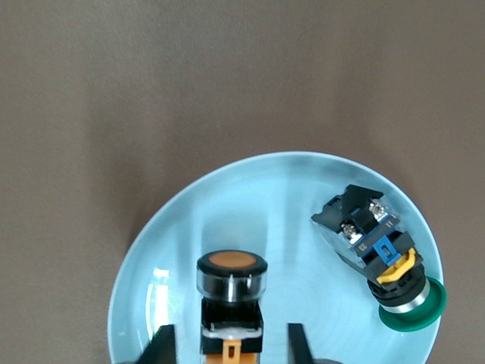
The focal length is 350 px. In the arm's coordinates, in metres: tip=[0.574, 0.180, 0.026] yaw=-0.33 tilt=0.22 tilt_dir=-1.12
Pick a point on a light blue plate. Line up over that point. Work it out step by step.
Light blue plate: pixel (278, 196)
Where the gripper would land: (231, 342)
Offset right in the picture ≈ 0.031 m
Offset up in the picture ≈ 0.060 m
Picture right, in the arm's axes = (cos(yaw), sin(yaw)) = (cos(-0.33), sin(-0.33)) = (0.946, -0.324)
Picture up, in the arm's axes = (-sin(yaw), cos(yaw)) = (0.324, 0.946)
Move = offset right × picture right + offset up × picture up = 0.031 × (0.946, -0.324) + 0.060 × (0.324, 0.946) = (0.049, 0.047) m
New position = tip + move = (0.574, 0.180) + (0.049, 0.047) = (0.623, 0.227) m
Distance to move = √(0.049² + 0.047²) = 0.068 m
Lined up before the move (within 0.02 m)? 0.068 ≥ 0.02, so no
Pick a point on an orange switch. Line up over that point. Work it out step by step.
Orange switch: pixel (231, 300)
Where the gripper would land: (231, 342)
Offset right in the picture ≈ 0.000 m
Offset up in the picture ≈ 0.020 m
Picture right, in the arm's axes = (cos(yaw), sin(yaw)) = (cos(-0.33), sin(-0.33)) = (0.946, -0.324)
Picture up, in the arm's axes = (-sin(yaw), cos(yaw)) = (0.324, 0.946)
Move = offset right × picture right + offset up × picture up = 0.000 × (0.946, -0.324) + 0.020 × (0.324, 0.946) = (0.006, 0.019) m
New position = tip + move = (0.574, 0.180) + (0.006, 0.019) = (0.580, 0.199) m
Distance to move = √(0.006² + 0.019²) = 0.01992 m
Lined up before the move (within 0.02 m)? 0.01992 < 0.02, so yes
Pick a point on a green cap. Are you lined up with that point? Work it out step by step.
Green cap: pixel (415, 314)
Where the gripper would land: (231, 342)
Offset right in the picture ≈ 0.098 m
Offset up in the picture ≈ -0.001 m
Picture right, in the arm's axes = (cos(yaw), sin(yaw)) = (cos(-0.33), sin(-0.33)) = (0.946, -0.324)
Picture up, in the arm's axes = (-sin(yaw), cos(yaw)) = (0.324, 0.946)
Move = offset right × picture right + offset up × picture up = 0.098 × (0.946, -0.324) + (-0.001) × (0.324, 0.946) = (0.092, -0.033) m
New position = tip + move = (0.574, 0.180) + (0.092, -0.033) = (0.666, 0.147) m
Distance to move = √(0.092² + (-0.033)²) = 0.098 m
Lined up (within 0.02 m)? 0.098 ≥ 0.02, so no
